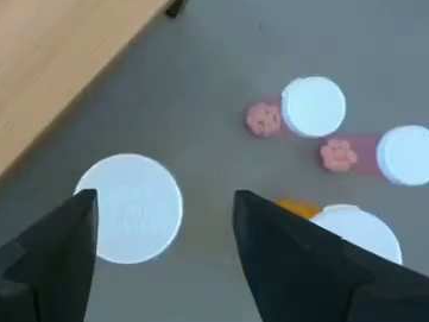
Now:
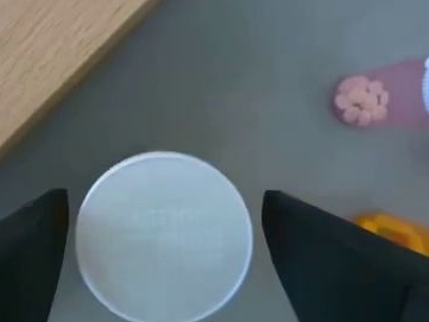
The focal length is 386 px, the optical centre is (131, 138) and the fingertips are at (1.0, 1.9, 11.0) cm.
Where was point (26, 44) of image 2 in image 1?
[31, 91]
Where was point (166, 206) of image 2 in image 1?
[129, 190]
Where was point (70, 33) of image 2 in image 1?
[62, 82]
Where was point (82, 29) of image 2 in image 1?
[70, 78]
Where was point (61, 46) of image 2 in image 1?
[55, 91]
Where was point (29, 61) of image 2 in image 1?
[33, 102]
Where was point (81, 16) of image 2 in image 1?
[69, 70]
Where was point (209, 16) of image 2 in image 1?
[157, 64]
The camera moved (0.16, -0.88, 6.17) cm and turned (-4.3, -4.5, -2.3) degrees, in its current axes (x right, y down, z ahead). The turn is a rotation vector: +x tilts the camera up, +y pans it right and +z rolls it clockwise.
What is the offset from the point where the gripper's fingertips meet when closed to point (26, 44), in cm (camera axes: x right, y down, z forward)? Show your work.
In image 1: (31, 91)
Lens distortion: small
Corrected for the turn = (31, 91) rotated by (4.3, 4.5, 2.3) degrees = (64, 59)
Shift in x = 64 - 26 = 38 px
Pixels from centre = 64 - 131 = -67 px
Depth = (focal length * move right - pixels from centre * move ahead) / shift = (386 * 0.16 - (-67) * 6.17) / 38 = (61.76 - (-413.39)) / 38 = 475.15 / 38 = 12.5 cm
Right of the camera = (x - centre x) * depth / focal length = (26 - 131) * 12.5 / 386 = -3.4 cm
Down from the camera = (y - centre y) * depth / focal length = (44 - 138) * 12.5 / 386 = -3.0 cm
From the fingertips = (right, down, depth) - fingertips = (-3.4, -3.0, 12.5) - (1.0, 1.9, 11.0) = (-4.4, -4.9, 1.5) cm
Would the fingertips close on that exact spot? no
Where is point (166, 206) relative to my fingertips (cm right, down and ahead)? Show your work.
In image 1: (129, 190)
Lens distortion: small
Corrected for the turn = (129, 190) rotated by (4.3, 4.5, 2.3) degrees = (158, 161)
Shift in y = 161 - 206 = -45 px
Pixels from centre = 161 - 138 = 23 px
Depth = (focal length * move down - pixels from centre * move ahead) / shift = (386 * (-0.88) - 23 * 6.17) / (-45) = (-339.68 - 141.91) / (-45) = -481.59 / (-45) = 10.7 cm
Right of the camera = (x - centre x) * depth / focal length = (166 - 131) * 10.7 / 386 = 1.0 cm
Down from the camera = (y - centre y) * depth / focal length = (206 - 138) * 10.7 / 386 = 1.9 cm
From the fingertips = (right, down, depth) - fingertips = (1.0, 1.9, 10.7) - (1.0, 1.9, 11.0) = (0.0, 0.0, -0.3) cm
Would the fingertips close on that exact spot? yes
